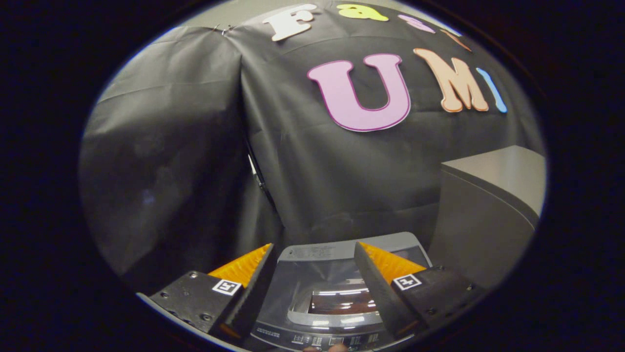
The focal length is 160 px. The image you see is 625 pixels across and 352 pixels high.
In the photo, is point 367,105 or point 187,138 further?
point 367,105

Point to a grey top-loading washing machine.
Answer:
[342, 249]

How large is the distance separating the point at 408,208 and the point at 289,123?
445 millimetres

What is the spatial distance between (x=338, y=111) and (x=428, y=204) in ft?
1.337

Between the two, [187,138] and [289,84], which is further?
[289,84]

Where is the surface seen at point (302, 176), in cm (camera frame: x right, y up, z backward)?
(-4.0, 2.0, -44.5)

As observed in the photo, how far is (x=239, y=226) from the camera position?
14.03 inches

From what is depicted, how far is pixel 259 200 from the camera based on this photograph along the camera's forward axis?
16.24 inches

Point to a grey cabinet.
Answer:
[488, 206]

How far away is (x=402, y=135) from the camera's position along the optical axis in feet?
1.192

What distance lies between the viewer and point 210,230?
270 millimetres

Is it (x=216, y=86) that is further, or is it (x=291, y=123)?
(x=291, y=123)

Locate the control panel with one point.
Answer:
(322, 338)

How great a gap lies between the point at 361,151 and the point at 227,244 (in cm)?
43.0

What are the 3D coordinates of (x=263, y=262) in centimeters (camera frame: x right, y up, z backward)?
(-4.0, -7.0, -10.3)

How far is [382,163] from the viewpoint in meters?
0.406

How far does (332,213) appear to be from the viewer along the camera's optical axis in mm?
461

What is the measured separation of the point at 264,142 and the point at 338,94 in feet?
0.792

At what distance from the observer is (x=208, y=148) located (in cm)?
28.0

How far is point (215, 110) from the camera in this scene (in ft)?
0.914
